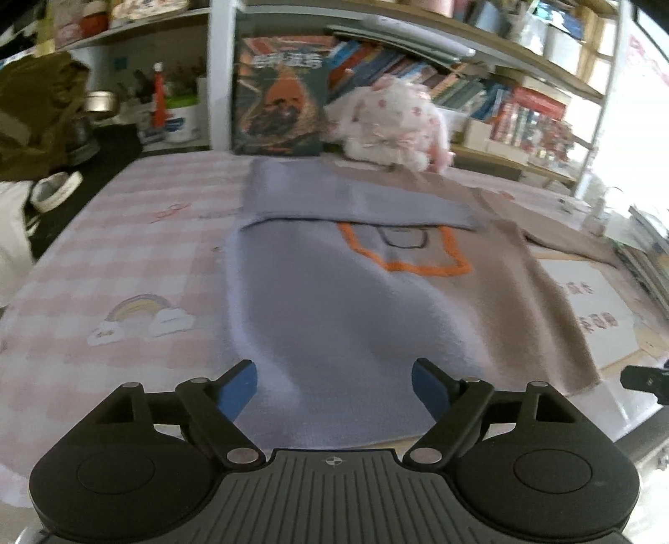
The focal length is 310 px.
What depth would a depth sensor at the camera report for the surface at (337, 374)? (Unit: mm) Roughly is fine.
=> 211 millimeters
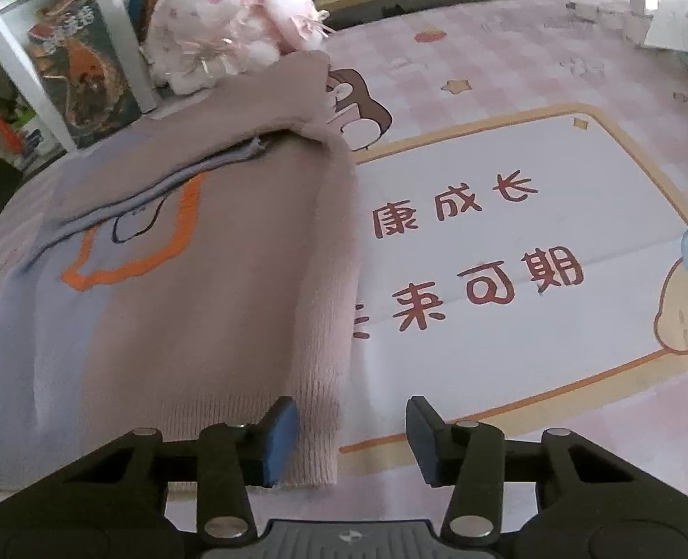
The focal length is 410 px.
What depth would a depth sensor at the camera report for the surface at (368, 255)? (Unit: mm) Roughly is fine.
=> 236 millimeters
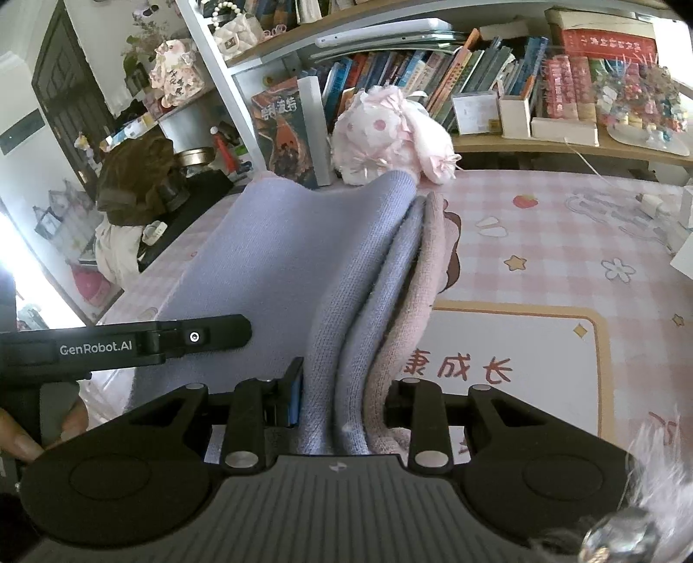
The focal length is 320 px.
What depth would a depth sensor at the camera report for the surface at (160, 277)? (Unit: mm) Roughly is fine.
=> 627 millimeters
